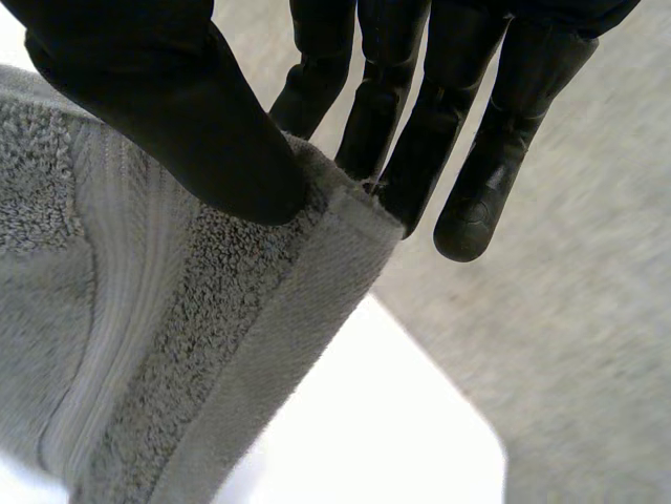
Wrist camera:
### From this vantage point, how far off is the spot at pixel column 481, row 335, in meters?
0.665 m

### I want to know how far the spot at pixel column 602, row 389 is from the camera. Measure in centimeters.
60.5 cm

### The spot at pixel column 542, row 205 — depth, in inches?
23.3 in

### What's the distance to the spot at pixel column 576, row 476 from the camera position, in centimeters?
64.5 cm

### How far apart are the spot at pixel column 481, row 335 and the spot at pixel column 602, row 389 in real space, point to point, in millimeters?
182 mm

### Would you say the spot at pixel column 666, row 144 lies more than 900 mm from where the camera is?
nope

